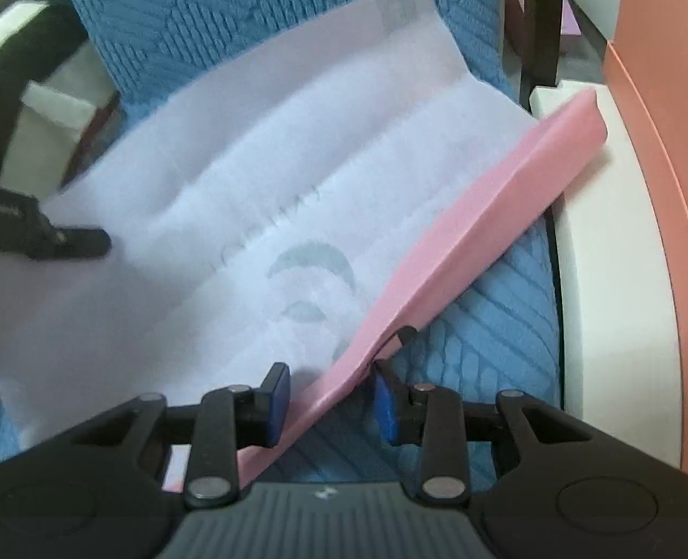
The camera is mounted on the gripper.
Q: What's the distance from my viewpoint to point column 574, row 234? (in inches)
A: Approximately 7.1 in.
Q: Please identify which of point column 474, row 232 and the pale dust bag near column 225, row 202 is nearest the camera.
A: Point column 474, row 232 is in front.
Q: Distance from point column 328, row 349 to the pale dust bag near column 225, row 202? (in inches)
A: roughly 3.7 in
